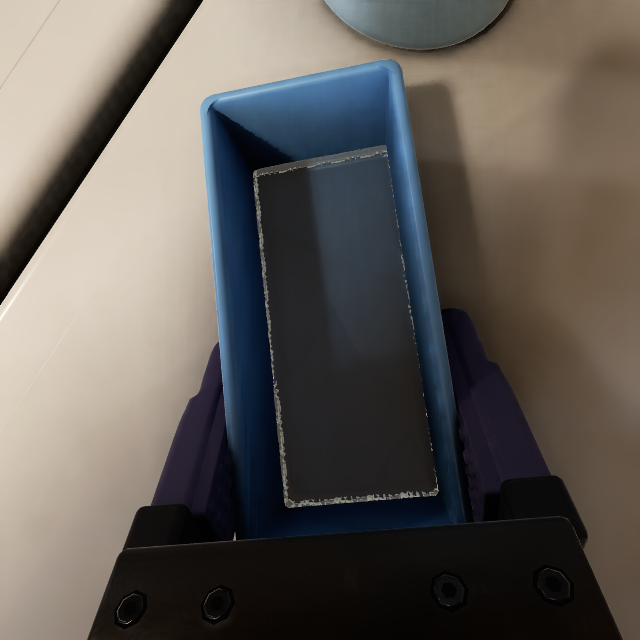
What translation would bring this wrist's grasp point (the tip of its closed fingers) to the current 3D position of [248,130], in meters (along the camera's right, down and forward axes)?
(-0.026, -0.060, -0.006)

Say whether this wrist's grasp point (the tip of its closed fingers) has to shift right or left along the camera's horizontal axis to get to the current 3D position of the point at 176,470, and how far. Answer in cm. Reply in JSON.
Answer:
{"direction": "left", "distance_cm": 3.6}

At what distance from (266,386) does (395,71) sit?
0.088 metres

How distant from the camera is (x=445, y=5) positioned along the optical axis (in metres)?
0.132

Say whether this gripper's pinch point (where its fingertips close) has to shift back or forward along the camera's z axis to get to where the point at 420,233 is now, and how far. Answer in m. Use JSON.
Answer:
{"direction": "back", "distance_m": 0.031}

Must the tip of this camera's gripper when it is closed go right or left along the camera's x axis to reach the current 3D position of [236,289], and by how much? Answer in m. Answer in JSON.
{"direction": "left", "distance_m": 0.027}

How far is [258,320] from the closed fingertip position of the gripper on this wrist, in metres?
0.025

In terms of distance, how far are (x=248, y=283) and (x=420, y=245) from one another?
0.050 meters

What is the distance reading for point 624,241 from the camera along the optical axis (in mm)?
136

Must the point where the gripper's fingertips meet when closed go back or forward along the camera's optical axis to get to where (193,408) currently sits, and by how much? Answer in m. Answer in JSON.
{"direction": "back", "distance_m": 0.023}

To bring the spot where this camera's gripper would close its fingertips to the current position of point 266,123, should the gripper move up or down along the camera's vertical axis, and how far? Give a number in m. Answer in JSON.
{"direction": "up", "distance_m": 0.061}

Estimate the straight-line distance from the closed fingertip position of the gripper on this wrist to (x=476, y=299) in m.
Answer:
0.047

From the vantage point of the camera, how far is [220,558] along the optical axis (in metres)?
0.066

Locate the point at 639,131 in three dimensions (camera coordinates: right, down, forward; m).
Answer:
(0.101, -0.060, 0.140)

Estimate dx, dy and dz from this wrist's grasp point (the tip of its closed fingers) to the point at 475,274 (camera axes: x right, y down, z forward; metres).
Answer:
(0.044, -0.022, 0.011)

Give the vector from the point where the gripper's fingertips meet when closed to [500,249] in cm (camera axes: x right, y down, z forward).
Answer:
(5.2, -3.0, 1.1)

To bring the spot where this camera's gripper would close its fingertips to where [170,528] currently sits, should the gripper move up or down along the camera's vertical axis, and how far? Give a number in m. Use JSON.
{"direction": "down", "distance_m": 0.030}

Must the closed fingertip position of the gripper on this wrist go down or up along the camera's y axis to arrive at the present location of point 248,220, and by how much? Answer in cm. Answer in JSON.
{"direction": "up", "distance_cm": 3.7}

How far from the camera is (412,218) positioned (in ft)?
0.330

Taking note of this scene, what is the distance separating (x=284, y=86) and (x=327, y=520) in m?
0.110
